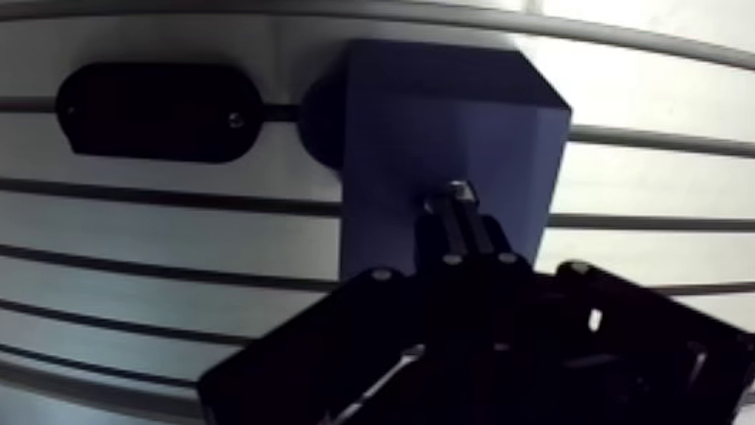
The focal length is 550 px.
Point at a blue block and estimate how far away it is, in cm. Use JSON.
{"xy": [459, 114], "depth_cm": 17.1}
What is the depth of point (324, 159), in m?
0.246
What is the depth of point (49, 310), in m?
0.320
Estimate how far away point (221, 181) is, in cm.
26.5
